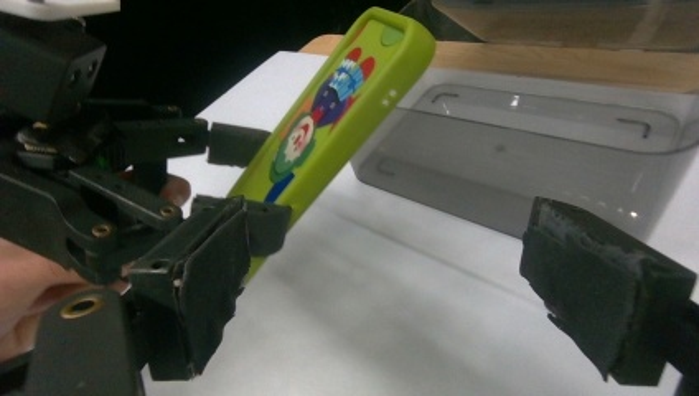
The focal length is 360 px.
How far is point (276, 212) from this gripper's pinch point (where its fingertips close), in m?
0.051

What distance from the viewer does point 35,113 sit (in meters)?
0.137

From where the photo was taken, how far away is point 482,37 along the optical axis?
1.147 feet

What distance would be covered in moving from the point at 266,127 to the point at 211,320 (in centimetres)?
40.4

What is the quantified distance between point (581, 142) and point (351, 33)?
125 mm

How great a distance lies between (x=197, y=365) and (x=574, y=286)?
0.077 meters

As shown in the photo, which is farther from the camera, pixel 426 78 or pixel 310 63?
pixel 310 63

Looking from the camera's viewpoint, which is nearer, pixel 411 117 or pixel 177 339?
pixel 177 339

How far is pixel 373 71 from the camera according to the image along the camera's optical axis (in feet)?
0.489

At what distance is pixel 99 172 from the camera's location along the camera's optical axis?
5.59 inches

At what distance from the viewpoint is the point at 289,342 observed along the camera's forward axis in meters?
0.252

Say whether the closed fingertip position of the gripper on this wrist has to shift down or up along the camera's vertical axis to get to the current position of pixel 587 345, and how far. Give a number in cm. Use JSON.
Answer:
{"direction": "down", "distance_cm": 2.2}

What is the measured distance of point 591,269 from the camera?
0.221 ft

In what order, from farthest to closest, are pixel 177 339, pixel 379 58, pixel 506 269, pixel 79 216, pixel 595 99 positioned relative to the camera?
1. pixel 595 99
2. pixel 506 269
3. pixel 379 58
4. pixel 79 216
5. pixel 177 339

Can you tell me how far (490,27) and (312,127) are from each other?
0.839 ft

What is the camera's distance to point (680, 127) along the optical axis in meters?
0.275

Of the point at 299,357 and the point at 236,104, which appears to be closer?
the point at 299,357

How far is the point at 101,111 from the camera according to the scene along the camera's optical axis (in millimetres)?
173

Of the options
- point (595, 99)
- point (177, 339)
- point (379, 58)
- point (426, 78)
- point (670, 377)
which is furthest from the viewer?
point (426, 78)

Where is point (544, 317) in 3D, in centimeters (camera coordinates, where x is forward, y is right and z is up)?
(21.4, 11.8, -7.2)

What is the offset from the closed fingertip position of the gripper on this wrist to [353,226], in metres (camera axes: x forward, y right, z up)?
(0.193, -0.005, -0.019)

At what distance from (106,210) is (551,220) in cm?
15.1

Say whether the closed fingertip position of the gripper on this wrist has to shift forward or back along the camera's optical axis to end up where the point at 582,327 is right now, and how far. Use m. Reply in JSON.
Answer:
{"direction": "back", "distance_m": 0.042}

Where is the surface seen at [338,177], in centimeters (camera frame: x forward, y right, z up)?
(35.2, -1.0, 2.0)

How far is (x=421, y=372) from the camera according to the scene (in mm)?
215

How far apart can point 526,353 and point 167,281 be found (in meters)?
0.209

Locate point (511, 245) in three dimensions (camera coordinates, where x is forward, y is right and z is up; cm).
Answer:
(25.1, 11.4, -3.3)
